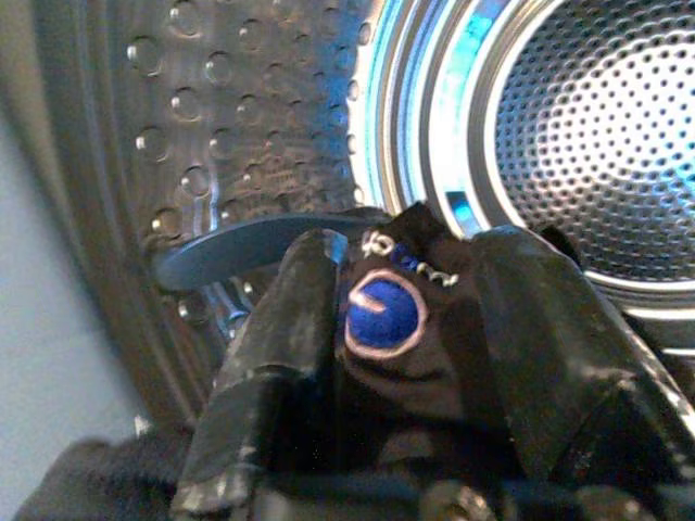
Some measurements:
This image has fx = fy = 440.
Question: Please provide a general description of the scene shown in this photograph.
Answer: The view looks into a shiny metal drum with raised bumps on its wall and a perforated circular panel at the back. Two dark gripper fingers reach in from the bottom of the frame. Between them is a dark piece of fabric bearing a round blue emblem with a pale outline.

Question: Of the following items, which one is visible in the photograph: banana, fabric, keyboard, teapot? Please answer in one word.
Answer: Fabric

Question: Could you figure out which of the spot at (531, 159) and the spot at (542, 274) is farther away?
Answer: The spot at (531, 159)

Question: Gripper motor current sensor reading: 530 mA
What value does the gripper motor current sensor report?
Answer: 530 mA

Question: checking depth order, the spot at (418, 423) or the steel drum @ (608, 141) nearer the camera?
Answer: The spot at (418, 423)

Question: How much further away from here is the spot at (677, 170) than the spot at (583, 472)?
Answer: Approximately 39.0 centimeters

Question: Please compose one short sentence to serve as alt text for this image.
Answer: A robotic gripper holds dark fabric with a round emblem inside a metal drum.

